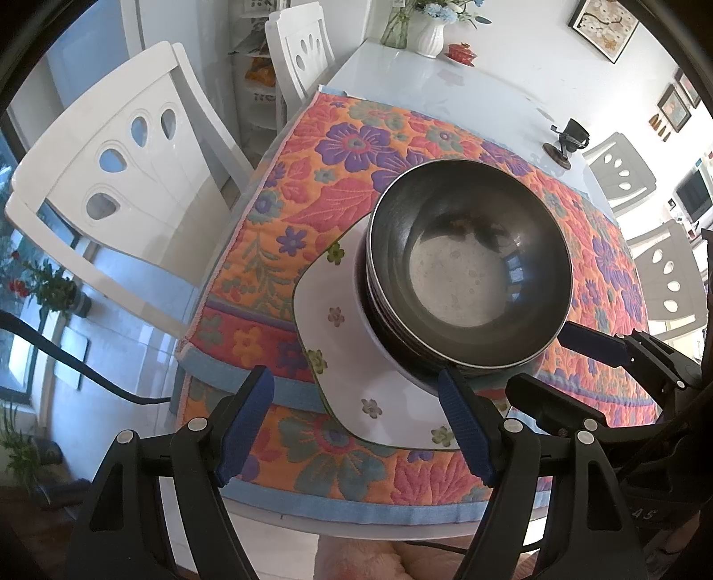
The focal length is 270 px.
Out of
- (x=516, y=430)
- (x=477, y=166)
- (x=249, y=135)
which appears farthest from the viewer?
(x=249, y=135)

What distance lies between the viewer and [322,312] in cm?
19.4

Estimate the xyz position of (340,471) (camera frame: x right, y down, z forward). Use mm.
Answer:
(-11, 135, 183)

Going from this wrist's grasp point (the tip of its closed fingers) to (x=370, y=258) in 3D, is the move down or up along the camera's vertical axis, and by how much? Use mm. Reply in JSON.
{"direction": "up", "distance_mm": 52}

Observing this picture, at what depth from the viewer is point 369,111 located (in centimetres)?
37.0

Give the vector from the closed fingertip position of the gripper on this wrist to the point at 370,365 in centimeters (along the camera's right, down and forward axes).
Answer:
(1.2, 1.4, 6.4)

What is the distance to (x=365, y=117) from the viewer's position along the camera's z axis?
0.357 meters

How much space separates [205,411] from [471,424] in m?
0.194

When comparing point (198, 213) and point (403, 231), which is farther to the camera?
point (198, 213)

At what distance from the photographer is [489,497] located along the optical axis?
18.4cm

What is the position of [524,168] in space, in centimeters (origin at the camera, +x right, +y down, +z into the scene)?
(30.9, -23.5, 38.5)

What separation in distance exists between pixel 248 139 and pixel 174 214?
1078 millimetres

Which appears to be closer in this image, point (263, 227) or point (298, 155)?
point (263, 227)

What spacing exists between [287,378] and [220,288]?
0.099 meters

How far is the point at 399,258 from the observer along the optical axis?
5.80 inches

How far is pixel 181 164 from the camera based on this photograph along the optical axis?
0.338 metres

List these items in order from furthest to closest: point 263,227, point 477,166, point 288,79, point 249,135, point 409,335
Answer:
point 249,135 → point 288,79 → point 263,227 → point 477,166 → point 409,335

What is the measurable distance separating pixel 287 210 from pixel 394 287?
0.173 meters

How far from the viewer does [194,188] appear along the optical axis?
0.376m

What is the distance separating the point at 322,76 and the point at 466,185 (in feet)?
2.125

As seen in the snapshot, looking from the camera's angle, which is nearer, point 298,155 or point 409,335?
point 409,335

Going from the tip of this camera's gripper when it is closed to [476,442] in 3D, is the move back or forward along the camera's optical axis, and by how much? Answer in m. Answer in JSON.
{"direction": "back", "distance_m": 0.059}

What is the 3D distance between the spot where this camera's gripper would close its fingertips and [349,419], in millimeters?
46

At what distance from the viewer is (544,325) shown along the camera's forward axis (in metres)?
0.122

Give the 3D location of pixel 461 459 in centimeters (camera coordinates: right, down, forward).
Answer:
(9.3, 13.9, 19.4)

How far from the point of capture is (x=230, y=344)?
20.3 centimetres

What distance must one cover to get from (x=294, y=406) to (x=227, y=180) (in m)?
1.352
